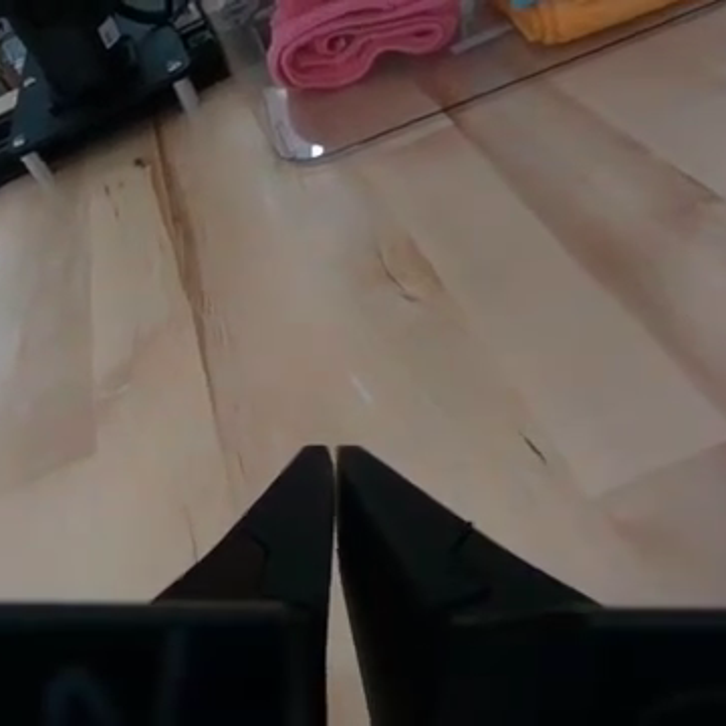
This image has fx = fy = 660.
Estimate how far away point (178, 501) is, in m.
0.21
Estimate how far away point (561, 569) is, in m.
0.16
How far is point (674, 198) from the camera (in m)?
0.22
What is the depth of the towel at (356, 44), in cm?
34.0
